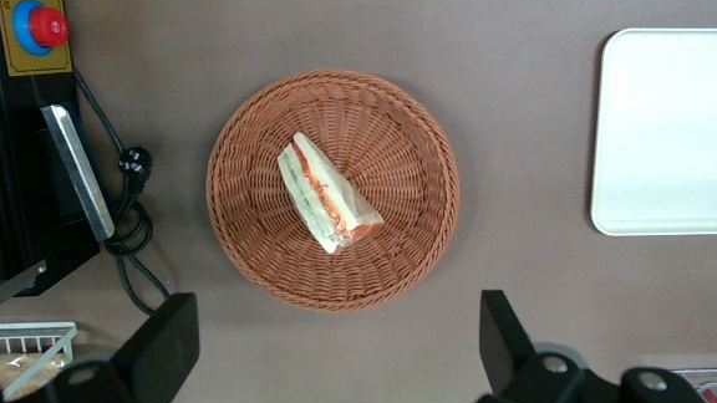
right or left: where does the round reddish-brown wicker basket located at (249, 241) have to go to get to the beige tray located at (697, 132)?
right
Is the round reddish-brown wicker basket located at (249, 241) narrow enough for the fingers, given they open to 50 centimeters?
yes
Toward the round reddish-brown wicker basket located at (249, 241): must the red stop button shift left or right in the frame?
right
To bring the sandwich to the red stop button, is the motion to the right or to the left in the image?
left
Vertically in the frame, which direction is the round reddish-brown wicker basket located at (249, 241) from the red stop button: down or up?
down
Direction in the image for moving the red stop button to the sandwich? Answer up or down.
down
